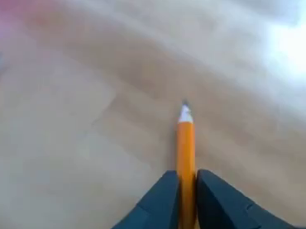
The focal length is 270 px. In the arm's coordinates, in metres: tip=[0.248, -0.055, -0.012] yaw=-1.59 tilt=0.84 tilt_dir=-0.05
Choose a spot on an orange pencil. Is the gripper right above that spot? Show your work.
Orange pencil: at (185, 142)
Spot straight below the gripper: (182, 192)
Error right in the picture: about 0.002 m
Error up in the picture: about 0.021 m
Picture right, in the arm's axes = (cos(yaw), sin(yaw)) = (cos(-1.59), sin(-1.59)) = (-0.019, -1.000)
Picture up, in the arm's axes = (-sin(yaw), cos(yaw)) = (1.000, -0.019)
Move = error right * picture right + error up * picture up = 0.002 * (-0.019, -1.000) + 0.021 * (1.000, -0.019) = (0.021, -0.002) m
Target = tip + move = (0.248, -0.055) + (0.021, -0.002) = (0.269, -0.057) m
Length of the move = sqrt(0.021^2 + (-0.002)^2) = 0.021 m
Lined up (within 0.02 m)? 0.021 >= 0.02, so no
